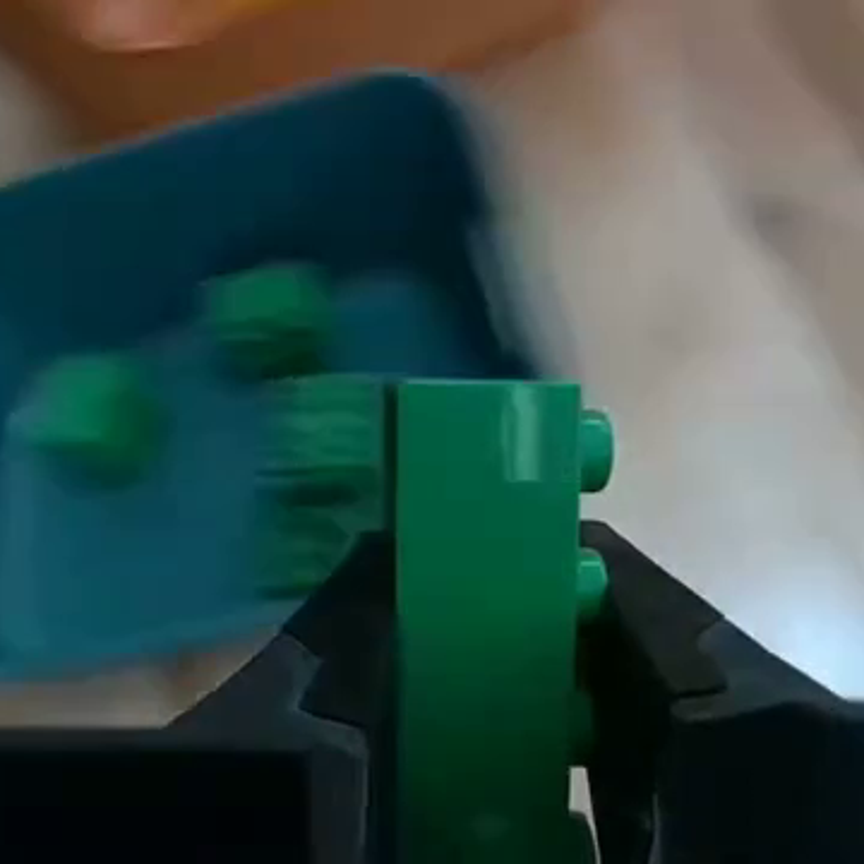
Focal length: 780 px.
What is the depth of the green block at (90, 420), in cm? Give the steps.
Physical span ≈ 4.4 cm
Opposite edges: (66, 467), (123, 359)
Apparent span = sqrt((123 - 66)^2 + (467 - 359)^2) = 122 px
Depth = focal length * physical span / apparent span = 780 * 4.4 / 122 = 28.1 cm
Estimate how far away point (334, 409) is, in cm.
25.3
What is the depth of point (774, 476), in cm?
23.0
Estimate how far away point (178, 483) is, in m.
0.275
